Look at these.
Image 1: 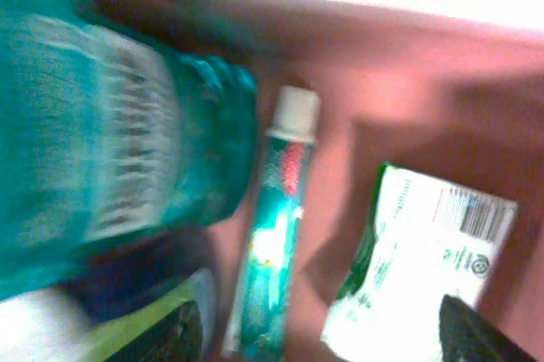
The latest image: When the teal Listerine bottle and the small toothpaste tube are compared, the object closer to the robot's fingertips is the teal Listerine bottle.
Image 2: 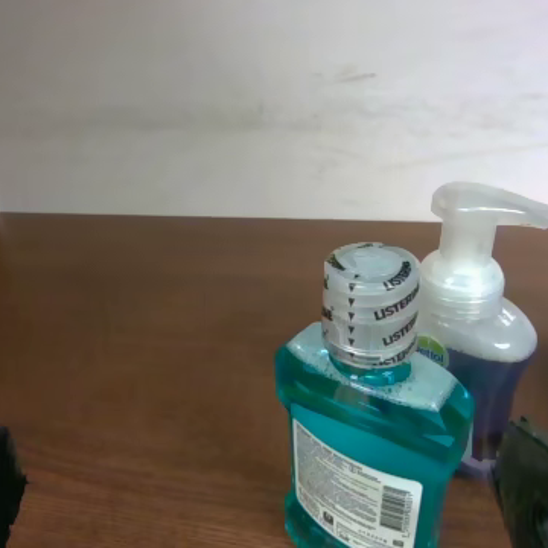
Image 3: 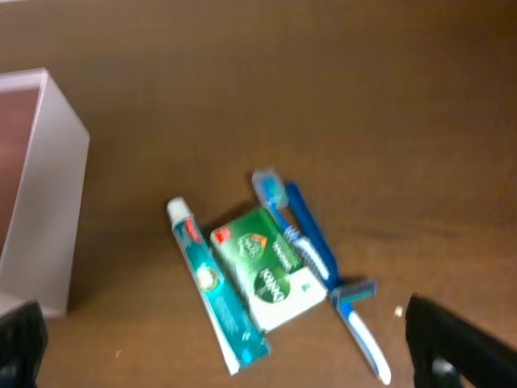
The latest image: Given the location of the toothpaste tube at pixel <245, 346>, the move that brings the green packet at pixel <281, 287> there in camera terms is 0.027m left, 0.044m down and 0.002m forward.
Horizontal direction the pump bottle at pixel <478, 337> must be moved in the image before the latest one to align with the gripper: left.
